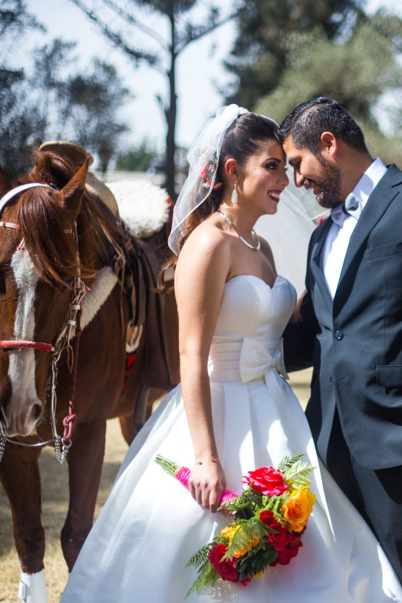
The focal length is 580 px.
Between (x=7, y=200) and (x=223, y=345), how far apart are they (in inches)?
40.8

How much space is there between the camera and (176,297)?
2.16m

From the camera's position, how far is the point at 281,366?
2.47m

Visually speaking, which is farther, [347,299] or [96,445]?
[96,445]

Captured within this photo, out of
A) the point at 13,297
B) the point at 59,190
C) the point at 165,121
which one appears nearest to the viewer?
the point at 13,297

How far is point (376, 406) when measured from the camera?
6.93 ft

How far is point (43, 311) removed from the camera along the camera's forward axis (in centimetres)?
222

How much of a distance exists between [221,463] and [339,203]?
1144 mm

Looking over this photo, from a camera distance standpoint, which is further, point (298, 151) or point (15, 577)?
point (15, 577)

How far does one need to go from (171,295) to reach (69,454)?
1546 millimetres

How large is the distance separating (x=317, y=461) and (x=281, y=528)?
1.25 ft

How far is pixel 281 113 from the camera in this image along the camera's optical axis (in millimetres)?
21312

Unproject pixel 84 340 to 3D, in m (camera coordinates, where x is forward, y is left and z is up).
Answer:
(2.76, 0.55, -0.18)

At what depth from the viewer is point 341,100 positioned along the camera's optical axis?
877 inches

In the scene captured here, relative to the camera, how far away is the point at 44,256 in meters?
2.18

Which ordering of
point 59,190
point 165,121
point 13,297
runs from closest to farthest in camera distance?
point 13,297 < point 59,190 < point 165,121

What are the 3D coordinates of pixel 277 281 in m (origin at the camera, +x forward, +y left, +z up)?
(2.47, -0.32, 0.08)

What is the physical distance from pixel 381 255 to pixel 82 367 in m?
1.45

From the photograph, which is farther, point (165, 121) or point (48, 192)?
point (165, 121)

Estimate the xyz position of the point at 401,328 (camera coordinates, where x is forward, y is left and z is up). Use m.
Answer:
(2.07, -0.71, -0.10)

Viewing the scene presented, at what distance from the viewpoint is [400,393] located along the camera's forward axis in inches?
82.7

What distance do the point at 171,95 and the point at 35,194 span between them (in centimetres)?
1096

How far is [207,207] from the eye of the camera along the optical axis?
2480 millimetres
